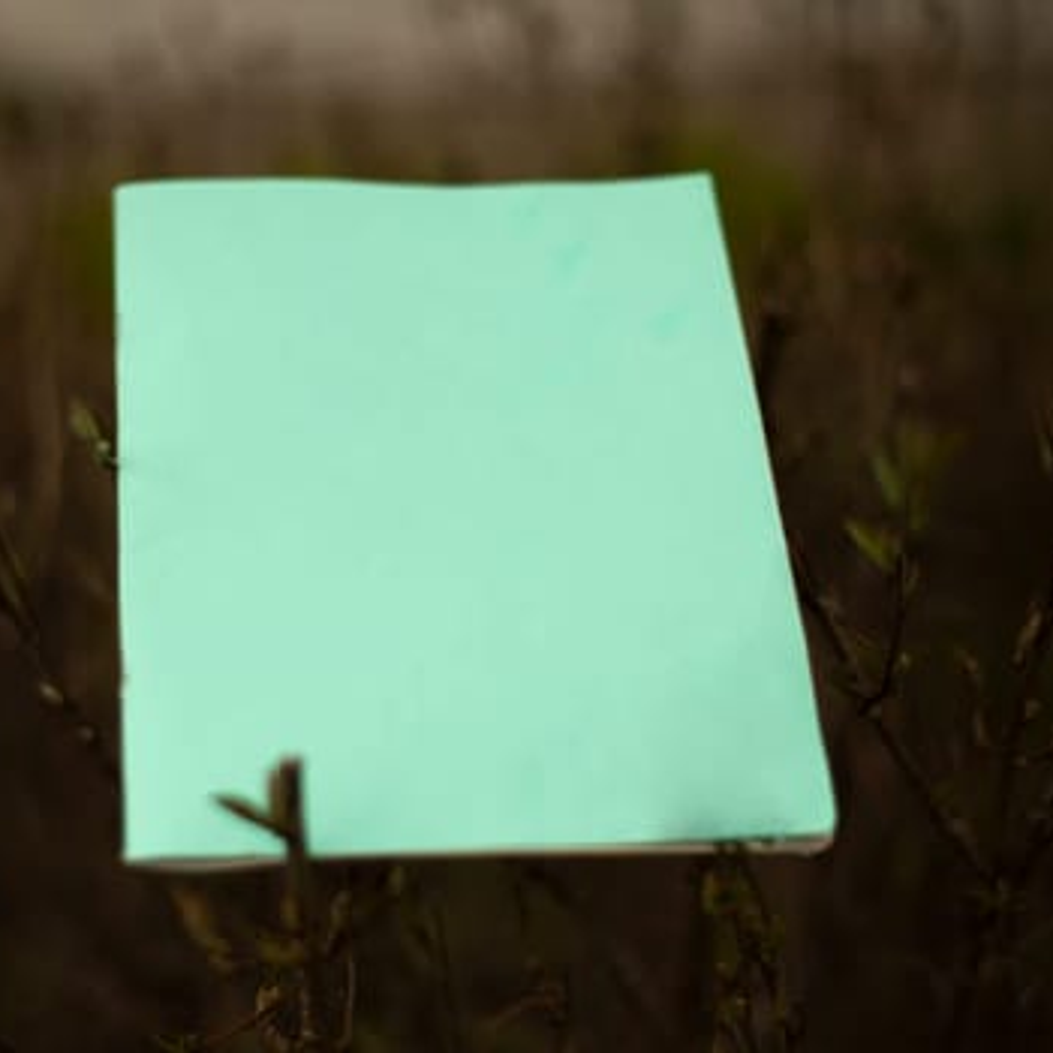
Measure how far the green notebook at <452, 524> and the surface at <194, 579> are from each other.
[A] 4 in
[B] 2 in
[C] 1 in
B

Measure how far the surface at <449, 293> and the surface at <720, 464> are from each other.
[A] 3 in
[B] 10 in
[C] 6 in
A

Camera-to-green notebook range?
[A] 10 in
[B] 6 in
[C] 16 in
C

How much distance separates the camera from the surface at <720, 464>?
[A] 4 in
[B] 16 in
[C] 8 in
B

